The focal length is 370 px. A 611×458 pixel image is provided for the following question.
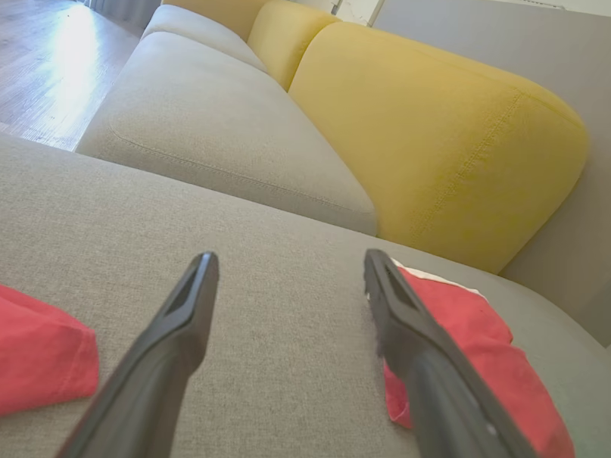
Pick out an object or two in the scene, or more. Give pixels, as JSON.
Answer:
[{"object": "folded garment", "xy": [478, 351]}]

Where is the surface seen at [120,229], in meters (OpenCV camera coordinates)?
(-0.152, 0.001, 0.295)

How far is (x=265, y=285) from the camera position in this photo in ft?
1.038

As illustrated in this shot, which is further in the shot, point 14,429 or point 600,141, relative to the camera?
point 600,141

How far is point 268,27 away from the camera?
2.139m

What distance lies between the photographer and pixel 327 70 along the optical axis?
4.292ft

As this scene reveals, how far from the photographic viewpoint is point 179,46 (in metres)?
1.172

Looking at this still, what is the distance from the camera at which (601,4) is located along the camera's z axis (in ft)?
3.649

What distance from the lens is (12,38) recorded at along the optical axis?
160.6 cm

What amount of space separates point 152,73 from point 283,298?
28.57 inches

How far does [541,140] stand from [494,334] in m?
0.515

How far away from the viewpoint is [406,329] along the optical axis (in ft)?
0.257

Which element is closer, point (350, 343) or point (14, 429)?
point (14, 429)

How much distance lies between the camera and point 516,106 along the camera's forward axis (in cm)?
66.3

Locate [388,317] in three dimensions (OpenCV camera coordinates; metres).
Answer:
(0.018, 0.020, 0.083)

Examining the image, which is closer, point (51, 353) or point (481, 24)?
point (51, 353)

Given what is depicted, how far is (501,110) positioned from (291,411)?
65.1cm

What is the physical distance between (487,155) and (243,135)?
44.7cm
